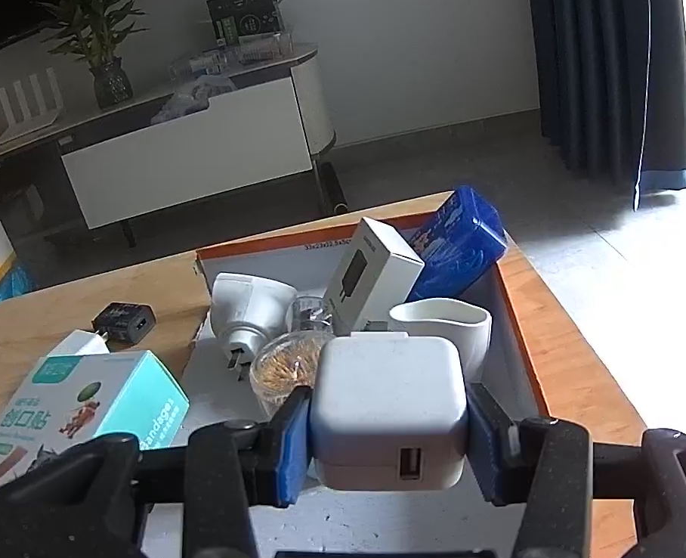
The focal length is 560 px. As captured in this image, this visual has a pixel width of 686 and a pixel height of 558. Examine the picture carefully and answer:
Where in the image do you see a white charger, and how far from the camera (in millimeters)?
[390, 407], 116 millimeters

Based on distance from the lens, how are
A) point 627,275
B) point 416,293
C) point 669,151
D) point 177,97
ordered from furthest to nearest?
point 177,97 > point 669,151 > point 627,275 > point 416,293

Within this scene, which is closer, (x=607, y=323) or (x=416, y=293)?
(x=416, y=293)

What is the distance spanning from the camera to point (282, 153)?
4.245 ft

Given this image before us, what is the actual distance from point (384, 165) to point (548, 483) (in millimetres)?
1709

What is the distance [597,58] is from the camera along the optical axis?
47.10 inches

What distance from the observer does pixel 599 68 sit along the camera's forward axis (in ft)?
3.962

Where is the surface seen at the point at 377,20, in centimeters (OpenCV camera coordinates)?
(9.5, -77.7, 157.1)

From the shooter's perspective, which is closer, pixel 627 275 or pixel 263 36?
pixel 627 275

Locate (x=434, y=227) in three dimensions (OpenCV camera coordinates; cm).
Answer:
(5.9, -3.4, 36.2)

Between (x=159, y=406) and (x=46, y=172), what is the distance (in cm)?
172.5

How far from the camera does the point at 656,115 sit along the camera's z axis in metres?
1.102

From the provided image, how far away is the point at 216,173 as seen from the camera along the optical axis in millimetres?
1301

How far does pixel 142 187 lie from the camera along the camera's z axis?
4.251 feet

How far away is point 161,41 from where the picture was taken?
1537 mm

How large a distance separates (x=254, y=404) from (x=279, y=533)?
0.100 metres

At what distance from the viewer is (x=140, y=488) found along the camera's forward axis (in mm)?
88

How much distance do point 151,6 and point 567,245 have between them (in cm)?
134.2
